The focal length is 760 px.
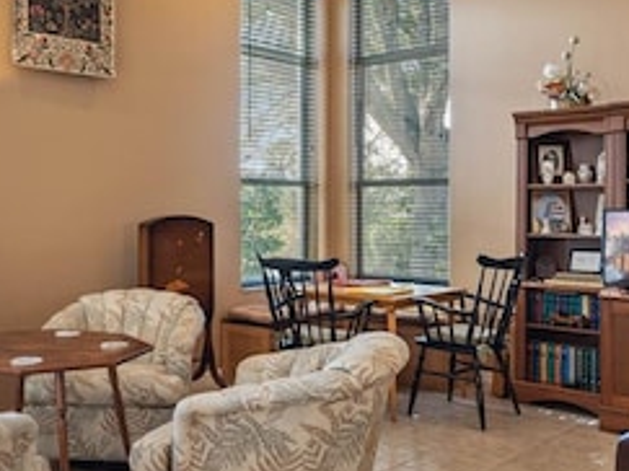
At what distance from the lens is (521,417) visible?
16.8ft

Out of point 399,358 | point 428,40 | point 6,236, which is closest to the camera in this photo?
point 399,358

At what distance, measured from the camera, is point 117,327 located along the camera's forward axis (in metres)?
4.25

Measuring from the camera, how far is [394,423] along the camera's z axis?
4.96 metres

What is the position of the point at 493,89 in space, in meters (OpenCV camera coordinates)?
(1.31, -1.11, 5.95)

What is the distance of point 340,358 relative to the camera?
9.09ft

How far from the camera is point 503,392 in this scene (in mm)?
5578

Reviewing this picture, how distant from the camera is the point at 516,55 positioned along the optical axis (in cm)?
586

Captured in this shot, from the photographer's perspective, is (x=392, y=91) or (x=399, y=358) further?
(x=392, y=91)

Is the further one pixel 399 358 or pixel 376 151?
pixel 376 151

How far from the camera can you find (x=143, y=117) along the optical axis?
5.31 metres

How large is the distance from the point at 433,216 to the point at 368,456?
3740 mm

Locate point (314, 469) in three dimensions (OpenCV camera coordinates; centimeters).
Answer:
(-1, 79, 259)

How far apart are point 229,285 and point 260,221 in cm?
63

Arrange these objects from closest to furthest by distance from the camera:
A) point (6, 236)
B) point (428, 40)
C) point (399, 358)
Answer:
point (399, 358) → point (6, 236) → point (428, 40)

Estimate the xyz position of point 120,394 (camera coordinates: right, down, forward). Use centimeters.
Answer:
(-96, 78, 365)

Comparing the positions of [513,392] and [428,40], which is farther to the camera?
[428,40]

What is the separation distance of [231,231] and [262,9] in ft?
6.20

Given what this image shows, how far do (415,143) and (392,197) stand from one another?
1.62 feet

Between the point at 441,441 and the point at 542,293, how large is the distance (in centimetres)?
140

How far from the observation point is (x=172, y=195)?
5.52 meters

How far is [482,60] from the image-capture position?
6008 millimetres

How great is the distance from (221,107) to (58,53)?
58.9 inches
